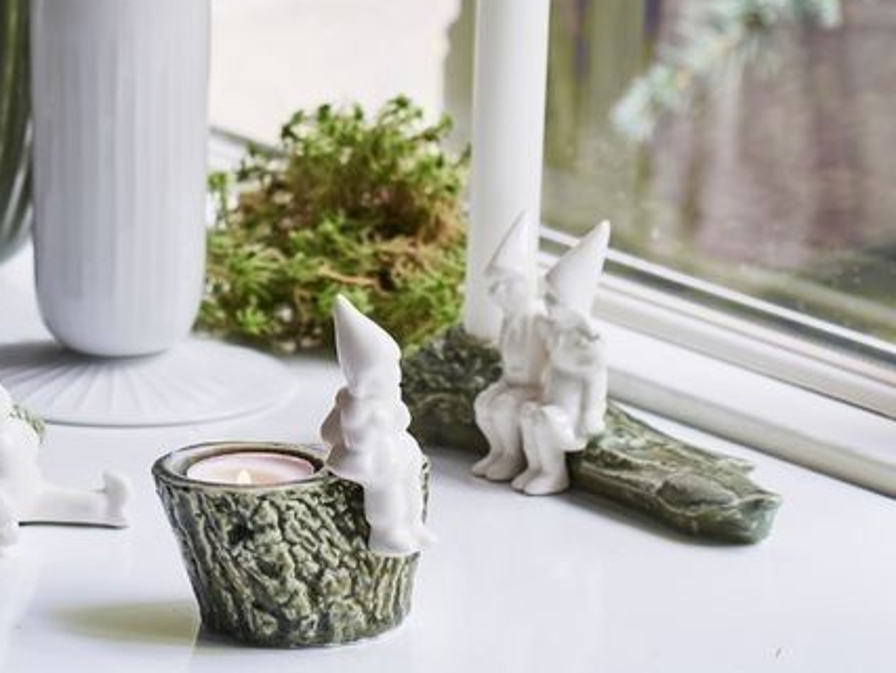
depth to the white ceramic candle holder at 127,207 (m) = 1.57
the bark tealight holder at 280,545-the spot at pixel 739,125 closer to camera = bark tealight holder at 280,545
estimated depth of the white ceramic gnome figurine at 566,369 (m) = 1.50
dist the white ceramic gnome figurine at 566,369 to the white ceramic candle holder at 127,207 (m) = 0.17
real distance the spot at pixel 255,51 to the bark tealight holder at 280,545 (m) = 0.49
